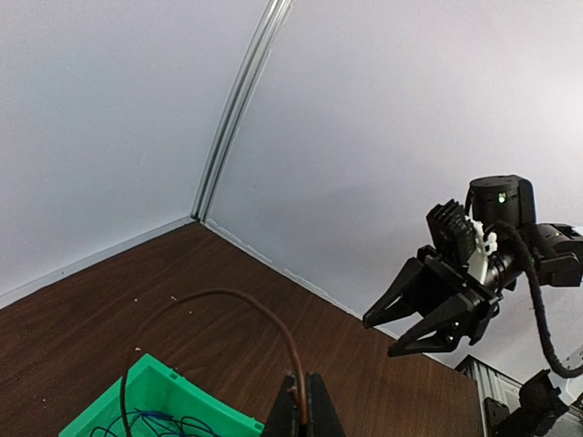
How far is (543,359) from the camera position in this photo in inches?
20.32

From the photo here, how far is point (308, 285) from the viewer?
2.138 ft

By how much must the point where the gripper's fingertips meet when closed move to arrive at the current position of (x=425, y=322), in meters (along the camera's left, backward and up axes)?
(-0.106, -0.144, -0.028)

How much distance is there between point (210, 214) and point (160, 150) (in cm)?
24.2

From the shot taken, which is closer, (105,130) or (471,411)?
(105,130)

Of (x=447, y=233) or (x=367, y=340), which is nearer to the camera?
(x=447, y=233)

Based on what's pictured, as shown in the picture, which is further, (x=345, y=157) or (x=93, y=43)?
(x=345, y=157)

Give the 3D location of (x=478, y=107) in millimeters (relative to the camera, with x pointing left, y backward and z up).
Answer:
(-318, -453, 212)

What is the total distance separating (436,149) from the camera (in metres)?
0.50

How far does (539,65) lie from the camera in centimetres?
38.5

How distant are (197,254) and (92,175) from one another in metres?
0.24

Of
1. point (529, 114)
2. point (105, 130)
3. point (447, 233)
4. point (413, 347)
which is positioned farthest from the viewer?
point (529, 114)

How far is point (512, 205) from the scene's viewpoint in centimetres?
26.6

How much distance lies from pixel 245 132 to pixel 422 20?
0.42 meters

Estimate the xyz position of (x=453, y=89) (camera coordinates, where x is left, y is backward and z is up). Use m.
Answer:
(-0.273, -0.461, 0.245)

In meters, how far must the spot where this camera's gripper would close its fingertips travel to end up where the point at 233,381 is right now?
0.30

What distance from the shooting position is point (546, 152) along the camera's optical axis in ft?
1.39

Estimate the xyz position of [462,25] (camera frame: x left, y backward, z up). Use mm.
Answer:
(-296, -419, 367)

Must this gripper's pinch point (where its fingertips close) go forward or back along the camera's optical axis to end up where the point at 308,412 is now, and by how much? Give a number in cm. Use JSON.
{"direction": "back", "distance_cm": 2.3}

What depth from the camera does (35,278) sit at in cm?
32.5

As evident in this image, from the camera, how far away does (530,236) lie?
0.27m

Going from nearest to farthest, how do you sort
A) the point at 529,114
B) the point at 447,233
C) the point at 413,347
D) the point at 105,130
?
the point at 447,233, the point at 413,347, the point at 105,130, the point at 529,114

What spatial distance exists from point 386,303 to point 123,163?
1.367 ft

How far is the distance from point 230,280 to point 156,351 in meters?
0.20

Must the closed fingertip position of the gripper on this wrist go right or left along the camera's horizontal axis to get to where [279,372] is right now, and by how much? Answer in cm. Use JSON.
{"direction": "left", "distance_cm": 2.9}

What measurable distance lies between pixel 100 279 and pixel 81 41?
325 mm

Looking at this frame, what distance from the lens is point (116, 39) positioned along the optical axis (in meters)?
0.29
